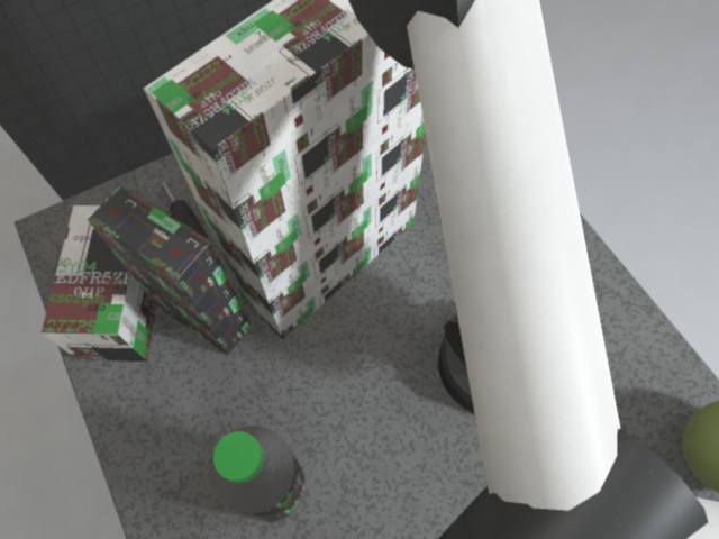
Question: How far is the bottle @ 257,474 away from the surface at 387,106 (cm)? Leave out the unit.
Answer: 26.6

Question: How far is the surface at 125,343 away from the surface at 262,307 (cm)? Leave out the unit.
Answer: 12.3

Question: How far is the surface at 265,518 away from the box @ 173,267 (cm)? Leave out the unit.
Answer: 20.9

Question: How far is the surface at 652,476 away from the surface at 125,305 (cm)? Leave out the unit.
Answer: 43.6

